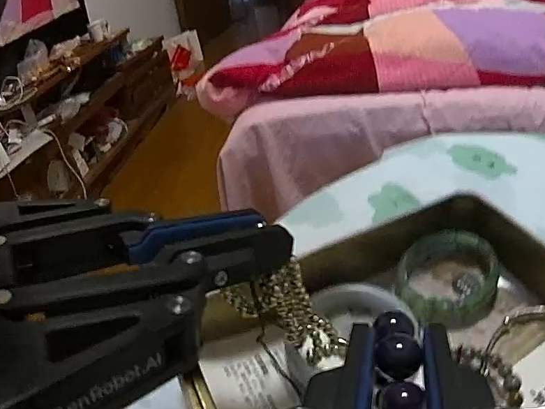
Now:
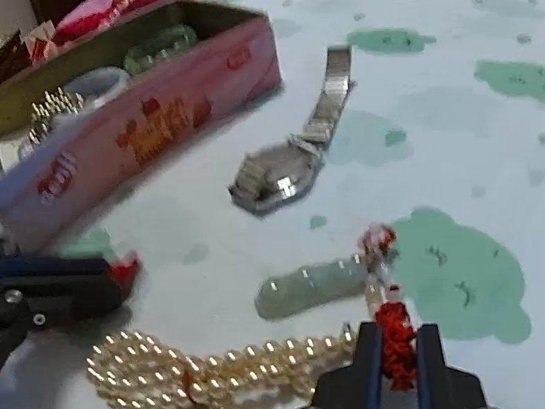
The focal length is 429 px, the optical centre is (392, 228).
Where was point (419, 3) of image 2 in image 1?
out of view
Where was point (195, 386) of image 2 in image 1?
out of view
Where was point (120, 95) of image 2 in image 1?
out of view
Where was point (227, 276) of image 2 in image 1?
out of view
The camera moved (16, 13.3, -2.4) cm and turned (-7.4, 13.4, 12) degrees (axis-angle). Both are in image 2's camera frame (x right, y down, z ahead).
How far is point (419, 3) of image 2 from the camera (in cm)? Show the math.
In image 1: out of view, so can't triangulate
Depth ≈ 33.2 cm
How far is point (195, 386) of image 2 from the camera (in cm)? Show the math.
In image 1: out of view, so can't triangulate
Depth ≈ 11.8 cm
